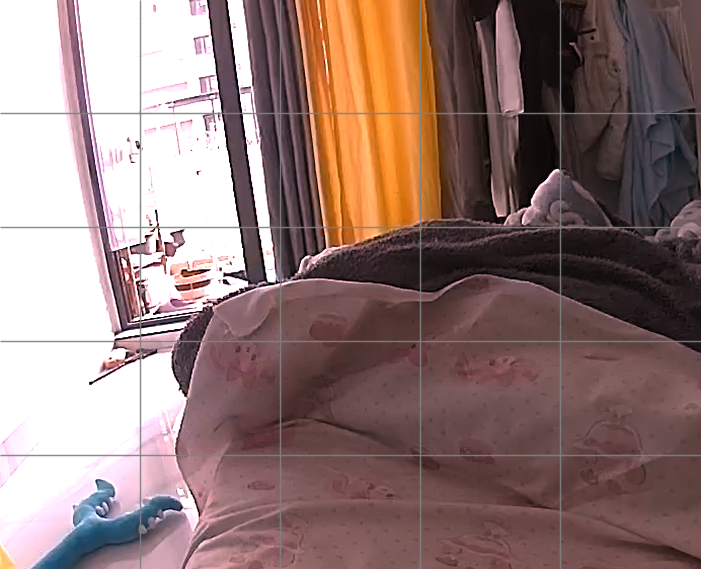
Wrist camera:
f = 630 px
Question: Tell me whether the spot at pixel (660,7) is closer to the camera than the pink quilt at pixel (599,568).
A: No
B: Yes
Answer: A

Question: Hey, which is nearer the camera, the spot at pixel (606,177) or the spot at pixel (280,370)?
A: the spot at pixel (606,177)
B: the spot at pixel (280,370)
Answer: B

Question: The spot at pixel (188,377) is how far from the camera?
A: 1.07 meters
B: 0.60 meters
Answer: B

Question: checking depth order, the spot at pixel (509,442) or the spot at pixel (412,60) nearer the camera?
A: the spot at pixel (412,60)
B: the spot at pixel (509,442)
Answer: B

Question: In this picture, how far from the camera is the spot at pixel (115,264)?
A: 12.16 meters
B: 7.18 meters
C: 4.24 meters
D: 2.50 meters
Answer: D

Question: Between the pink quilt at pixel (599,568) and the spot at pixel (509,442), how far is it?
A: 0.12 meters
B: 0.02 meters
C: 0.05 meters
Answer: A

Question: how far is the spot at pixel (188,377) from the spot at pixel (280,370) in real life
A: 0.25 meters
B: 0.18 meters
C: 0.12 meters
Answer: C

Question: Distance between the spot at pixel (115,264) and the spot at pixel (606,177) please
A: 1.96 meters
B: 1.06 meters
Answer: A

